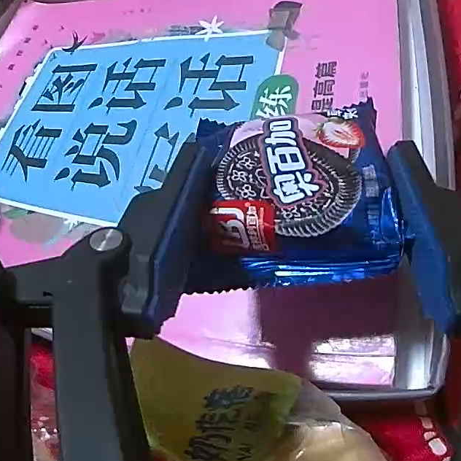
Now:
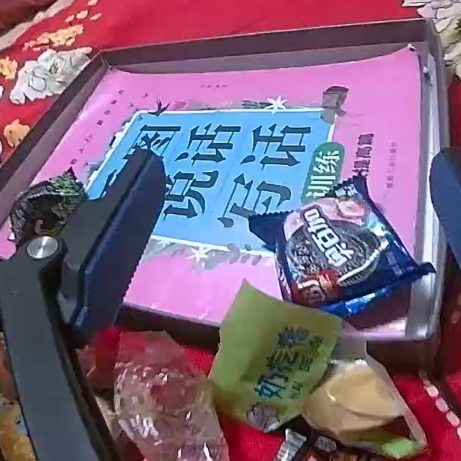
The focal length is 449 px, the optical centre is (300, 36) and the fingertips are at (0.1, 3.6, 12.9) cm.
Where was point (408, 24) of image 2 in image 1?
out of view
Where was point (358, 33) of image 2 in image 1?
out of view
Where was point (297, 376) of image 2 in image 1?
[243, 435]
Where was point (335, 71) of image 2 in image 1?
out of view
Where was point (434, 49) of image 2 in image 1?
out of view
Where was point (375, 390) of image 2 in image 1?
out of view
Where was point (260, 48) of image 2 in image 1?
out of view
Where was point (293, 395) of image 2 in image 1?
[241, 458]
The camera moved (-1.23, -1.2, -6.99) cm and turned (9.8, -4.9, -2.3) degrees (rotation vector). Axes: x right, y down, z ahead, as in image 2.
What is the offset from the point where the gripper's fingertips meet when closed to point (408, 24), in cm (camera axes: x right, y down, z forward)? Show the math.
In image 1: out of view, so can't triangulate
Estimated depth: about 31.5 cm
Right of the camera = (x - centre x) * depth / focal length = (408 - 300) * 31.5 / 449 = 7.6 cm
Down from the camera = (y - centre y) * depth / focal length = (24 - 36) * 31.5 / 449 = -0.8 cm
Offset = (right, down, depth) - fingertips = (7.6, -0.8, 31.5) - (0.1, 3.6, 12.9) = (7.5, -4.4, 18.6) cm
If I closed now, would that point be between the fingertips? no
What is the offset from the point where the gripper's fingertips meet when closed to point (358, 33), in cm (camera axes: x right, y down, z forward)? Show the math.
In image 1: out of view, so can't triangulate
Estimated depth: about 33.1 cm
Right of the camera = (x - centre x) * depth / focal length = (358 - 300) * 33.1 / 449 = 4.3 cm
Down from the camera = (y - centre y) * depth / focal length = (33 - 36) * 33.1 / 449 = -0.2 cm
Offset = (right, down, depth) - fingertips = (4.3, -0.2, 33.1) - (0.1, 3.6, 12.9) = (4.2, -3.8, 20.2) cm
If I closed now, would that point be between the fingertips? no
